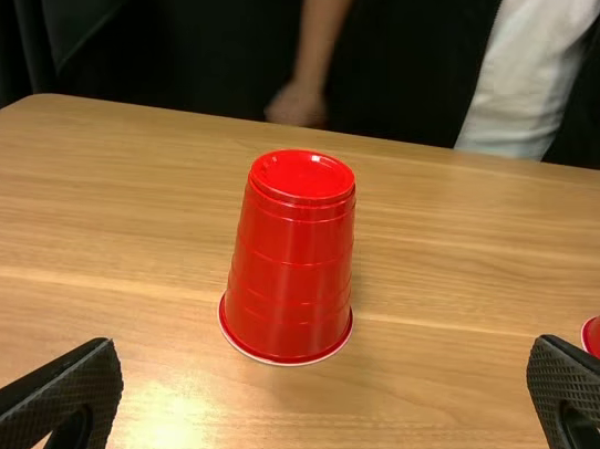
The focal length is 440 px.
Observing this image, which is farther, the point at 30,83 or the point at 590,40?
the point at 30,83

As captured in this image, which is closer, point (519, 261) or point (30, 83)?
point (519, 261)

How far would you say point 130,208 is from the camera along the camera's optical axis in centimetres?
39.9

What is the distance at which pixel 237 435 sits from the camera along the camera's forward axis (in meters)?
0.234

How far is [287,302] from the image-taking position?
0.839ft

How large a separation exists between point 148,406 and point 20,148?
0.360m

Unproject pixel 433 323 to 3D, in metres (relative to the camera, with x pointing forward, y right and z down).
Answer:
(0.318, 0.099, 0.073)

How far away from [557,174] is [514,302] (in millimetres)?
321

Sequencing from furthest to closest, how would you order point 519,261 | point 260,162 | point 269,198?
point 519,261 > point 260,162 > point 269,198

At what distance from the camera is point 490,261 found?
0.390 meters

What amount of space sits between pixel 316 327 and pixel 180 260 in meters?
0.135

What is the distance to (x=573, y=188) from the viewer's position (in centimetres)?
54.4

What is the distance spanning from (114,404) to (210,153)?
0.449 metres

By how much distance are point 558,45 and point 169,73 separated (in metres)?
0.543

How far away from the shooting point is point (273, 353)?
27.3cm

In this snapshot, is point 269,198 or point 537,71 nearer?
point 269,198

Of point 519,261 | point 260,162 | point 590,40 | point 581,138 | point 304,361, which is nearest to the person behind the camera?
point 260,162

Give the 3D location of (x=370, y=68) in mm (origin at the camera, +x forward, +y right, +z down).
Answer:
(599, 99, -220)

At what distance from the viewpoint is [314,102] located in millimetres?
643

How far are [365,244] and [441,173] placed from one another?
0.674 ft

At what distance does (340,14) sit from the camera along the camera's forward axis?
58.1 centimetres

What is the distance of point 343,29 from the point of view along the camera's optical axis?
0.590 m

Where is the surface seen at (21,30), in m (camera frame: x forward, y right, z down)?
(0.611, -0.388, -0.271)
